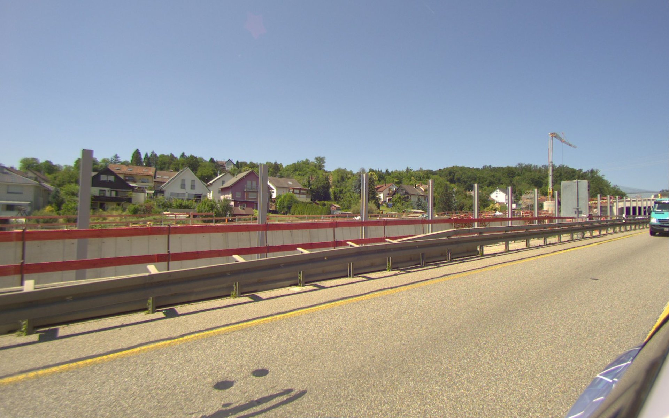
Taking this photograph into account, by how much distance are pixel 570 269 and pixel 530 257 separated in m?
2.05

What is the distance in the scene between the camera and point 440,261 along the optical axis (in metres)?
9.72

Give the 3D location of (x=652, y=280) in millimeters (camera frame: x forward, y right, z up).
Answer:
(7216, 6716, -1516)

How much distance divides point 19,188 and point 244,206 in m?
36.8

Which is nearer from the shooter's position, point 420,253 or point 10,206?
point 420,253

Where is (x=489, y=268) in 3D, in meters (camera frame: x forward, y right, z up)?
(8.70, 4.01, -1.53)

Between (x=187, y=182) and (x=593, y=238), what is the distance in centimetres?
7743

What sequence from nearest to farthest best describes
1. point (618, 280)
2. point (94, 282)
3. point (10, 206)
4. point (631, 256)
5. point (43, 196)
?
point (618, 280) < point (631, 256) < point (94, 282) < point (10, 206) < point (43, 196)

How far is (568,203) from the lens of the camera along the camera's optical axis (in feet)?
65.2

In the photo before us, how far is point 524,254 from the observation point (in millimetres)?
11282

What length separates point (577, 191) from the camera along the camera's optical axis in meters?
19.6

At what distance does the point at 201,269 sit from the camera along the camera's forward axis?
31015 millimetres

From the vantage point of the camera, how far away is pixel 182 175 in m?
78.9

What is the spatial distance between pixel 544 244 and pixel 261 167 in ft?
40.0

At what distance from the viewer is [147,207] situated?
207 ft

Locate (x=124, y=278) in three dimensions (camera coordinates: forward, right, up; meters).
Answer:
(27.11, -16.12, -5.55)

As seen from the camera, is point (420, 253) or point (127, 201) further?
point (127, 201)

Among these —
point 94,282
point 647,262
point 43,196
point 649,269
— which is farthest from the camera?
point 43,196

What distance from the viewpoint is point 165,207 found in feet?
223

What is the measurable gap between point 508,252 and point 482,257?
2.34m

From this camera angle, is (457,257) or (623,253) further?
(623,253)

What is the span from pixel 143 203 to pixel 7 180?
20.1 meters

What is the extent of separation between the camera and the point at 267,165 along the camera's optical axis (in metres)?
11.8
